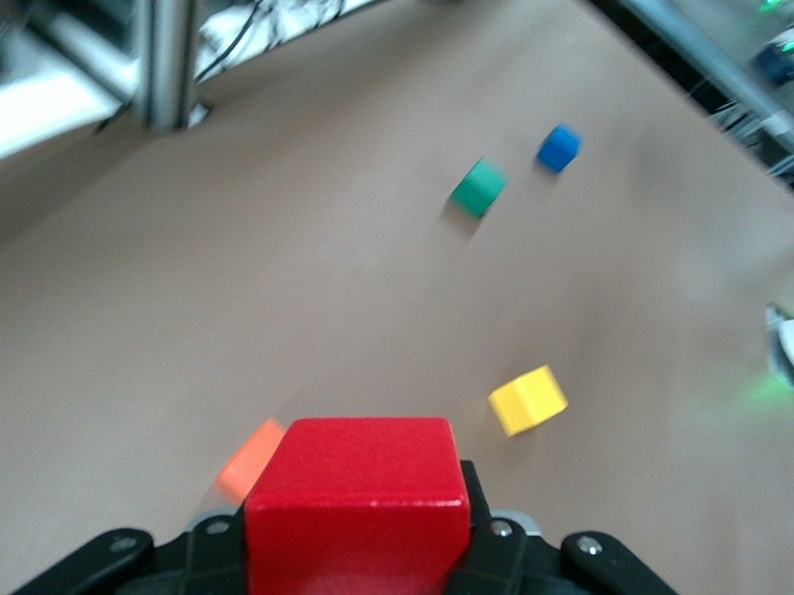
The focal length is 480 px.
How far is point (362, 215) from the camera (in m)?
0.572
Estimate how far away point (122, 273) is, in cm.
41.9
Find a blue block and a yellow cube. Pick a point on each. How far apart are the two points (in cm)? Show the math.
Blue block: pixel (561, 145), depth ≈ 78.0 cm
Yellow cube: pixel (530, 399), depth ≈ 49.9 cm
Difference in the image plane ≈ 37.9 cm
Depth difference = 78.0 - 49.9 = 28.1 cm
Straight-line distance = √(difference in the image plane² + depth difference²) = √(37.9² + 28.1²) = 47.2 cm
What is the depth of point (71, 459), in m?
0.342
